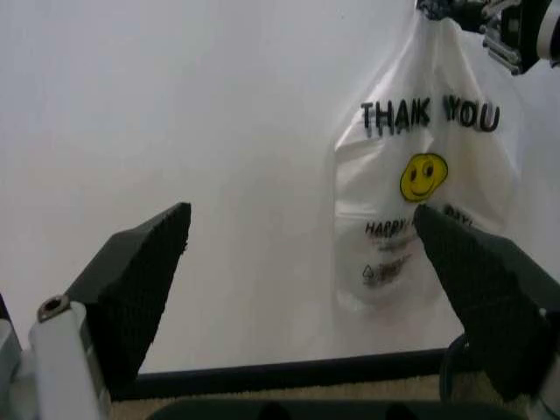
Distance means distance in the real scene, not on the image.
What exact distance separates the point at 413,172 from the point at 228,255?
343mm

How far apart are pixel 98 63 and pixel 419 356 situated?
0.734m

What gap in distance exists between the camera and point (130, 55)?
0.436 meters

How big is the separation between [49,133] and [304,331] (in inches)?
20.89

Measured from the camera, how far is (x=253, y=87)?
1.492 ft

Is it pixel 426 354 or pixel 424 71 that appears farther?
pixel 426 354

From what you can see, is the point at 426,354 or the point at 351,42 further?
the point at 426,354

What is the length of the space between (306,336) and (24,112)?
0.580 meters

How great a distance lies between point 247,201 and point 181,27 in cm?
23.0

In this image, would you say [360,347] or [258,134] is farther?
[360,347]

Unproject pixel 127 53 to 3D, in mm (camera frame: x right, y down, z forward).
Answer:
(-235, -183, 436)

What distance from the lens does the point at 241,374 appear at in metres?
0.603

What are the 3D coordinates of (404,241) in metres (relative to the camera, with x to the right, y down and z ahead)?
(0.219, 0.039, 0.494)

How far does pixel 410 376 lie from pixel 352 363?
13.4 centimetres

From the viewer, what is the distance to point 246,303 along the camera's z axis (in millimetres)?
561

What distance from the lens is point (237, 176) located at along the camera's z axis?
0.493 metres

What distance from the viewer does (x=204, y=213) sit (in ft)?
1.672

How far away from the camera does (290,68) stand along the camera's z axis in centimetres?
44.9

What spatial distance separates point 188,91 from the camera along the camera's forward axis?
1.489 feet

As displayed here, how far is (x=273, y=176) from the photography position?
495 millimetres

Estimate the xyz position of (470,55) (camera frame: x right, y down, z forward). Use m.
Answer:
(0.278, -0.170, 0.410)
